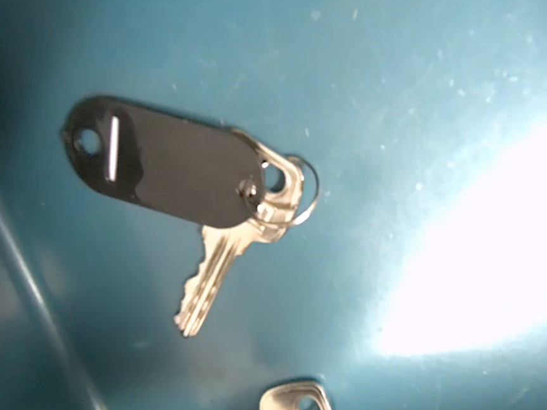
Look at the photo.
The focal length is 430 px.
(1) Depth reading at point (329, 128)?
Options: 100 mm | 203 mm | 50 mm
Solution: 100 mm
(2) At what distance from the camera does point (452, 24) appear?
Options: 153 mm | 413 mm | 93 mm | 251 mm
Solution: 93 mm
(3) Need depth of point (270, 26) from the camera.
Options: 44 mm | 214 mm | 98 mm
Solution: 98 mm
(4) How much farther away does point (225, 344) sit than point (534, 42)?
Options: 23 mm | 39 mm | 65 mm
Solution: 23 mm
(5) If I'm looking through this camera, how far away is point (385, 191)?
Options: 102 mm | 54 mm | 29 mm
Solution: 102 mm
